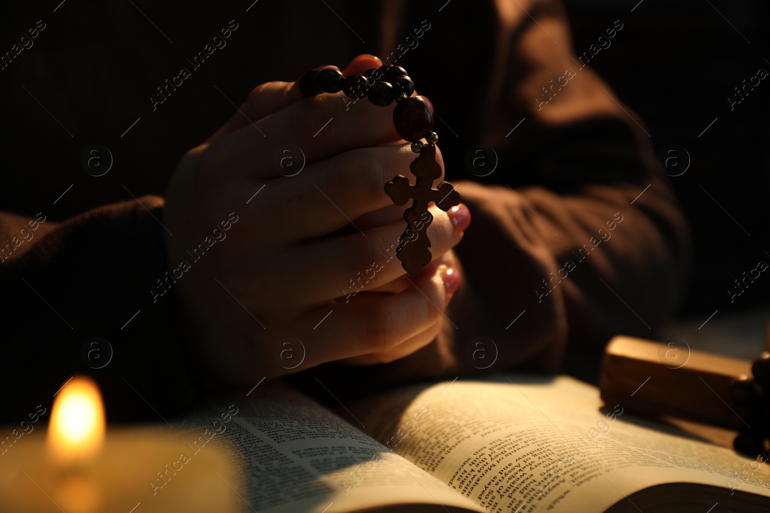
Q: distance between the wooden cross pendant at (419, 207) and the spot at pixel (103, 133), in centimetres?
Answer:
approximately 19.4 cm
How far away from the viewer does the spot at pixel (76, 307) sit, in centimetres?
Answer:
approximately 30.2 cm
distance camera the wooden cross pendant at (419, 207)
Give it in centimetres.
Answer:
approximately 28.5 cm
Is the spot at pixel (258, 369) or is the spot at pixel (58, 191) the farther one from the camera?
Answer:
the spot at pixel (58, 191)
